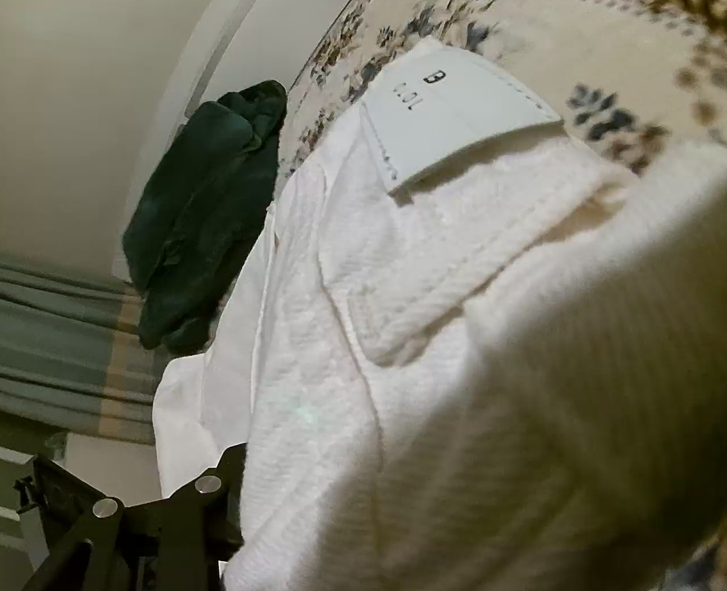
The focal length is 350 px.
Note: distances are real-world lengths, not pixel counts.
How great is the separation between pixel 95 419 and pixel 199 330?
680mm

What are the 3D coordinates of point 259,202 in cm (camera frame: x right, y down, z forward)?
(-22.4, -20.9, 73.3)

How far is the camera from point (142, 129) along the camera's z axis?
3.524 ft

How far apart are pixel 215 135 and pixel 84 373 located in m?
1.10

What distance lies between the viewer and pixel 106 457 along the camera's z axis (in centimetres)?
97.6

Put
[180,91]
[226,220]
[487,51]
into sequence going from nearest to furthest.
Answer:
1. [487,51]
2. [226,220]
3. [180,91]

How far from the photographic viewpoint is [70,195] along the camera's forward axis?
108.3 centimetres

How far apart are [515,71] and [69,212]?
5.518ft

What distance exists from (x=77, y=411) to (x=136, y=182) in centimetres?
95.7

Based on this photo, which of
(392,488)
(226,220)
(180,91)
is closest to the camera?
(392,488)

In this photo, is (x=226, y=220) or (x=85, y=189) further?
(x=85, y=189)

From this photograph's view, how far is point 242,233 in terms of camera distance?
705 mm

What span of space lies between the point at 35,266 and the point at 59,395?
74.2cm

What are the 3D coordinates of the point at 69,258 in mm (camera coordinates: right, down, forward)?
(-1391, -213, 1240)

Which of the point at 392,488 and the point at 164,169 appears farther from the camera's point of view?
the point at 164,169

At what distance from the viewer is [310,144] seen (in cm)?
56.6

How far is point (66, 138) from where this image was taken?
933mm

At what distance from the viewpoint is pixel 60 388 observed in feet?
3.12

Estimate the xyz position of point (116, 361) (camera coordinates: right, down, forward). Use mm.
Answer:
(-1080, 271, 1248)

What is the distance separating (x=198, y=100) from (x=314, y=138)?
0.81m

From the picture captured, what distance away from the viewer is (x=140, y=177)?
3.893 ft

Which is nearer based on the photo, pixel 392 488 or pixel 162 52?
pixel 392 488

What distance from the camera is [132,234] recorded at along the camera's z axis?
877 millimetres
